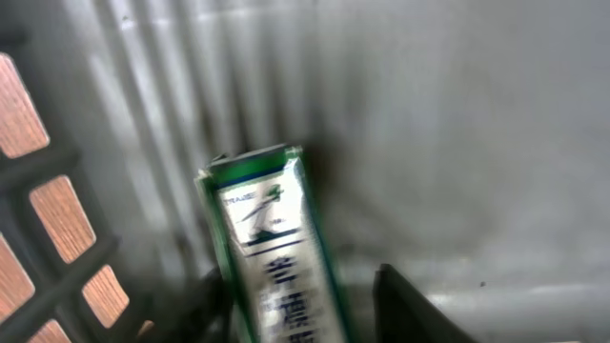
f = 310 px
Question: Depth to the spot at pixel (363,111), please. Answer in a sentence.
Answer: From the lens, the spot at pixel (363,111) is about 10.4 cm away.

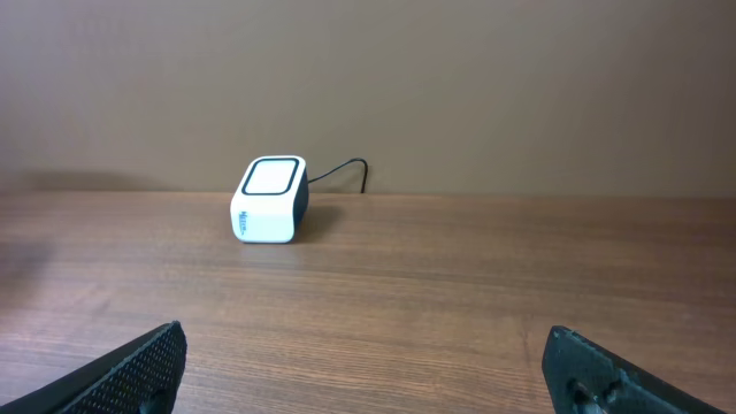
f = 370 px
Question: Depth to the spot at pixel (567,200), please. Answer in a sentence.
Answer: From the lens, the spot at pixel (567,200) is about 56.5 cm away.

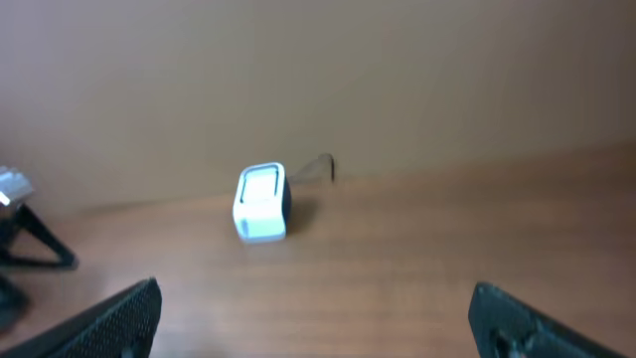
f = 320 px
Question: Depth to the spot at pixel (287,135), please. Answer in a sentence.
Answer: From the lens, the spot at pixel (287,135) is about 64.9 cm away.

